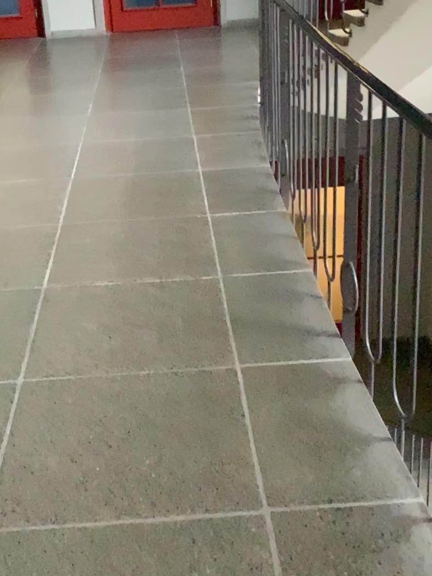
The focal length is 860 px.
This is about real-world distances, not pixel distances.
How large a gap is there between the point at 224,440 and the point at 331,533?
17.9 inches

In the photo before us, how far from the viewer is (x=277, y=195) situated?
13.4ft

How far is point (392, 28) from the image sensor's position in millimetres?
4623

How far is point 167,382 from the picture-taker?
271 cm

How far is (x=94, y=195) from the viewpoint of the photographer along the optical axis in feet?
14.0

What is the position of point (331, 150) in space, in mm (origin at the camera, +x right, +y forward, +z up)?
(397, 2964, 475)

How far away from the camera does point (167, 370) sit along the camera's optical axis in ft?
9.11

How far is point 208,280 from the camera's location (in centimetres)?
336

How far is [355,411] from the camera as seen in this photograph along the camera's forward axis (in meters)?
2.55

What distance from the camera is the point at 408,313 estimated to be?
7.39 feet

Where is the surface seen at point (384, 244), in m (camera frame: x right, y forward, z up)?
(0.46, 2.39, 0.12)

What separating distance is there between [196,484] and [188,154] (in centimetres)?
284

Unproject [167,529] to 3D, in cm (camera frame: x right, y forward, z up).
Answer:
(-12, 212, -58)

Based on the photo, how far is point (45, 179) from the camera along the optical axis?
14.8 ft

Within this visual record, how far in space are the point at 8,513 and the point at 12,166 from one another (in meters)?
2.88
